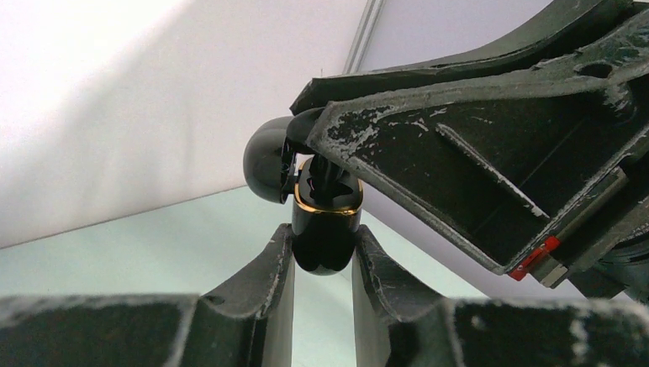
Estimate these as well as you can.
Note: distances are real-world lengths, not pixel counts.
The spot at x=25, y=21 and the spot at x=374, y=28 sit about six hundred eighty-one millimetres from each other.
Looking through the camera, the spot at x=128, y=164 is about five hundred ninety-two millimetres away.
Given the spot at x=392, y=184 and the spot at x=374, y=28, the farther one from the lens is the spot at x=374, y=28.
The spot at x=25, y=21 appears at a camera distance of four hundred eight millimetres.
